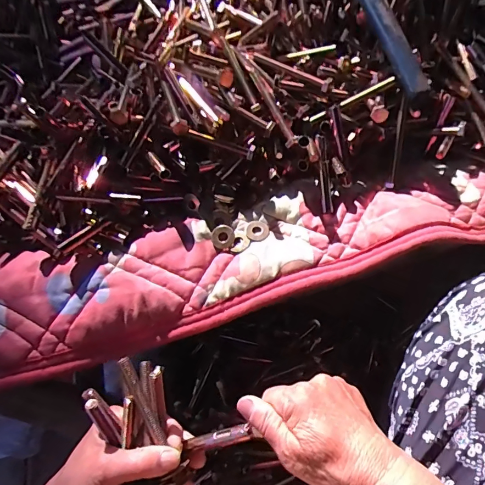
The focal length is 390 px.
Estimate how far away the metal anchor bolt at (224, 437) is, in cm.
30.9
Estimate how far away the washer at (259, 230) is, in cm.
41.8
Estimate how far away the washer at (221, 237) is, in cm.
41.5
